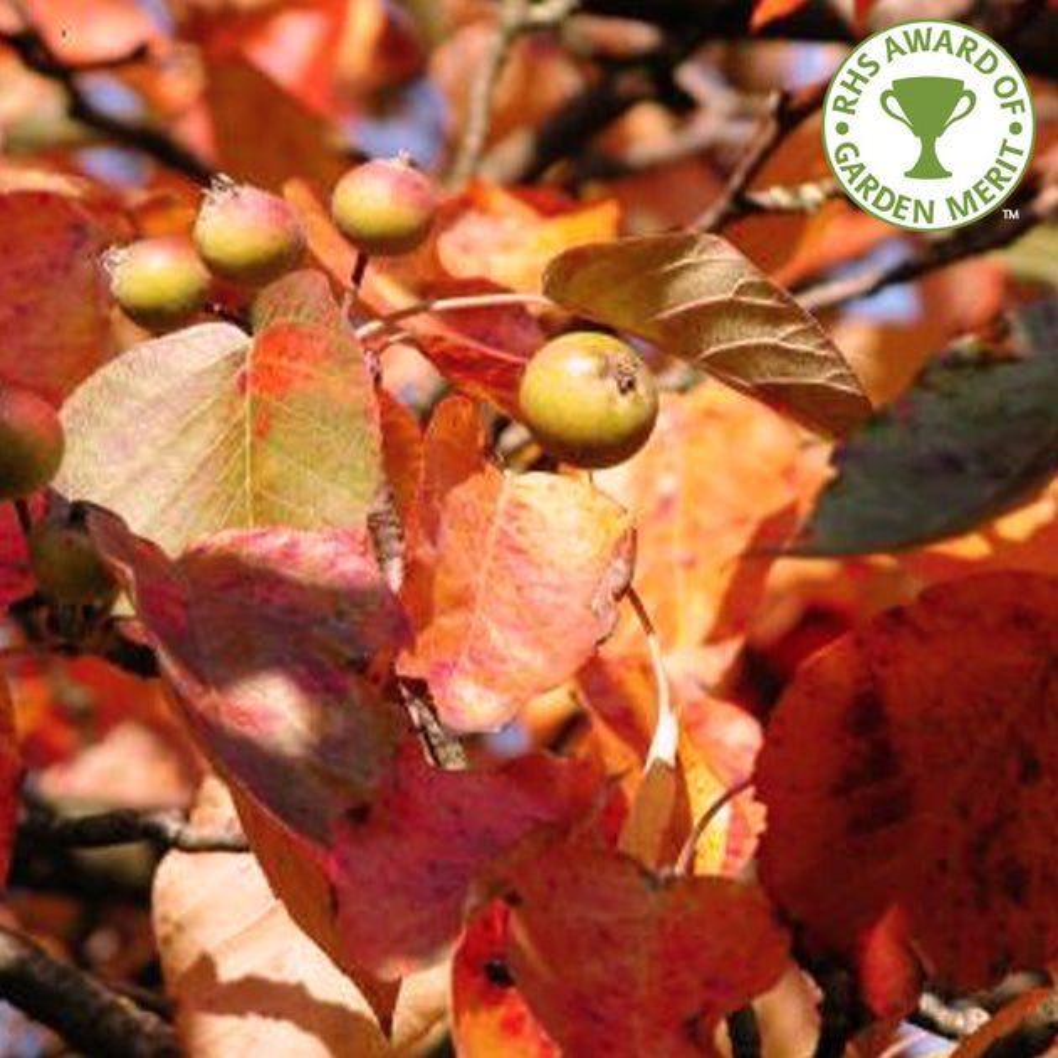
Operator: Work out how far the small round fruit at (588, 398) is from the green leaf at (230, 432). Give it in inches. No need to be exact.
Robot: 2 inches.
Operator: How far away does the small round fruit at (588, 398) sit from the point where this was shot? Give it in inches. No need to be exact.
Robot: 23 inches.
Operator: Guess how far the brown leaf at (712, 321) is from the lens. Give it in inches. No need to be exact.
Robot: 24 inches.
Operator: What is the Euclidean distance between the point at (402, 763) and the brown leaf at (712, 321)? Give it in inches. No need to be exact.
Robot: 4 inches.
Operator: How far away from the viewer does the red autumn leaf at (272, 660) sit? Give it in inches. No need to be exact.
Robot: 21 inches.
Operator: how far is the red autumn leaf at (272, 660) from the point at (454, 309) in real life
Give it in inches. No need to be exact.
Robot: 5 inches.
